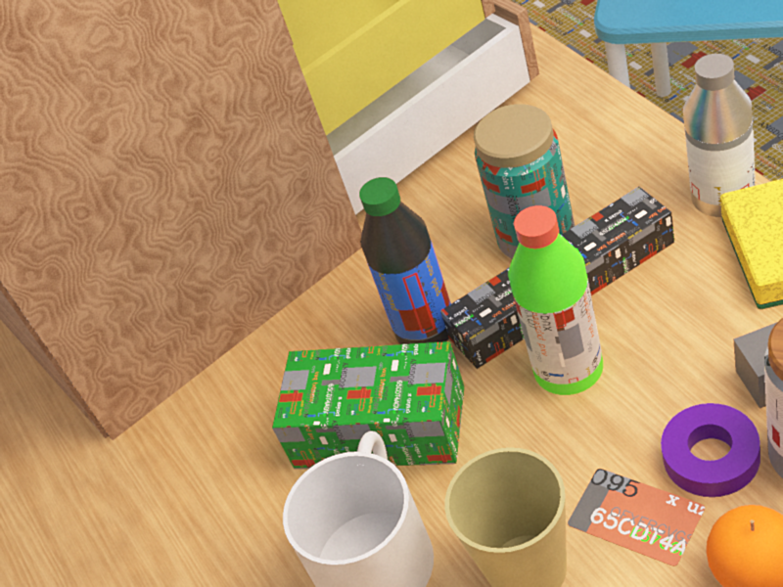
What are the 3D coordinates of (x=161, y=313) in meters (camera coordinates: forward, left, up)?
(1.056, 0.192, -0.017)

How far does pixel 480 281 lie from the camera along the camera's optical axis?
1109 mm

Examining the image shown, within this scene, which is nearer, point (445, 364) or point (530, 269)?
point (530, 269)

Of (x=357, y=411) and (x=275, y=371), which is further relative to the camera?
(x=275, y=371)

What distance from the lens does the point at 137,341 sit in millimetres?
1054

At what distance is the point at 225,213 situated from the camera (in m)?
1.047

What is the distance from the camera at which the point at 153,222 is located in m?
1.004

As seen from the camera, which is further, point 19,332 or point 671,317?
point 19,332

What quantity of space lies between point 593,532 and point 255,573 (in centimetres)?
25.8

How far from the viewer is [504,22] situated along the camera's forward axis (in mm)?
1210

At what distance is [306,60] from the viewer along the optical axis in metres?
1.186

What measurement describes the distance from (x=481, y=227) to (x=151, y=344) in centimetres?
31.5

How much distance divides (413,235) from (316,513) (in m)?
0.226

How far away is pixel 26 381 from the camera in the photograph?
3.817ft

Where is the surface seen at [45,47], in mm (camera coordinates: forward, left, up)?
(871, 238, 170)

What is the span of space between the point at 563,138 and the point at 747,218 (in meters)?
0.227

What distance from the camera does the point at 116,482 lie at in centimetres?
105.8
